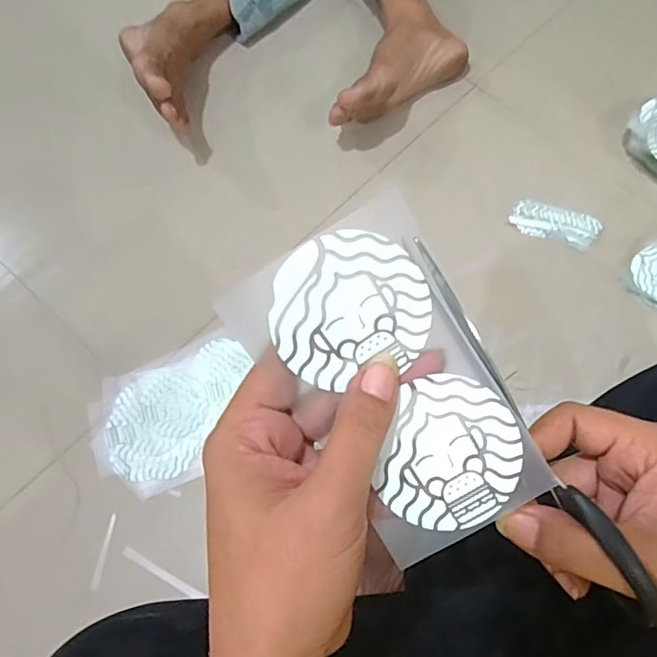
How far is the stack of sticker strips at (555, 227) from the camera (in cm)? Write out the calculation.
Endpoints: (510, 212), (599, 236)
Physical size ~ 11.5 cm
Apparent size = sqrt((599 - 510)**2 + (236 - 212)**2) = 92 px
Focal length ~ 550 px
Depth = focal length * physical size / apparent size = 550 * 11.5 / 92 = 68.8 cm
